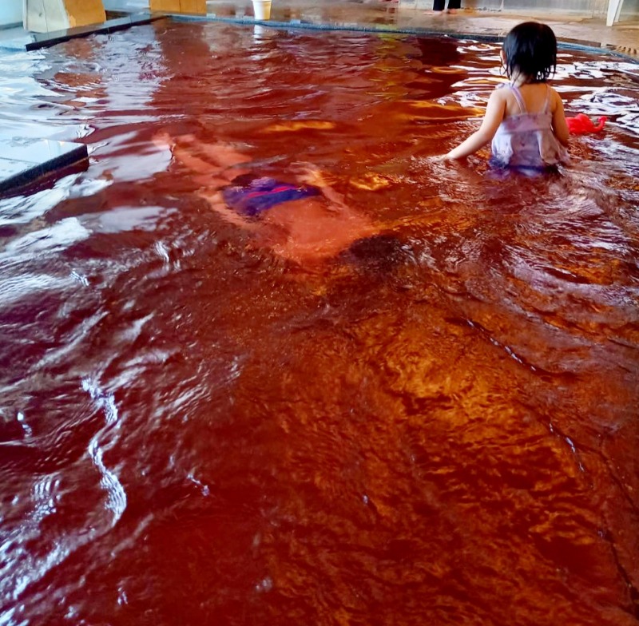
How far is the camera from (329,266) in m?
2.73

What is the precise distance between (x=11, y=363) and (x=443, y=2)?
13330mm

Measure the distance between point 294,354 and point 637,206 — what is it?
8.05 feet

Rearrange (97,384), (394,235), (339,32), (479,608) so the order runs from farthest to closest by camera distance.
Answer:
(339,32), (394,235), (97,384), (479,608)

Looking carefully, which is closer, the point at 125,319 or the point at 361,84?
the point at 125,319

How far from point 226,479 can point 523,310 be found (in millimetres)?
1447

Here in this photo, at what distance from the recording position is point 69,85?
235 inches

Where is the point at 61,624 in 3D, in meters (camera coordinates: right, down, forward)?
(-0.59, 0.71, 1.32)

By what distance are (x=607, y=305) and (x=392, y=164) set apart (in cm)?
197

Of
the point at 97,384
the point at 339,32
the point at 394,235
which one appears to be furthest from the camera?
the point at 339,32

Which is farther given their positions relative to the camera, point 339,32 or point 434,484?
point 339,32

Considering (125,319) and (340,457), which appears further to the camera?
(125,319)

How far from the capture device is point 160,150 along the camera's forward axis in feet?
13.7

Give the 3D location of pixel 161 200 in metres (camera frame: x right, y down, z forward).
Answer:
(-0.92, -0.66, 3.36)

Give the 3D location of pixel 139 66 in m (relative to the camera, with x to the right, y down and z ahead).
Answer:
(-2.16, -2.96, 6.93)

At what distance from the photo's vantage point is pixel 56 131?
176 inches

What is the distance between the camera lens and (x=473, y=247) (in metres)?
2.90

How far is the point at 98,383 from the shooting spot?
2006mm

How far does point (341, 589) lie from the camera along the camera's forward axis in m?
1.40

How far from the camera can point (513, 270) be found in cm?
271

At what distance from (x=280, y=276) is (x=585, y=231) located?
169 centimetres

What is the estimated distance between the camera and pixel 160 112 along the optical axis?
509 centimetres

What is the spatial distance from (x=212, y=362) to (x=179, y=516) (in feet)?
2.14
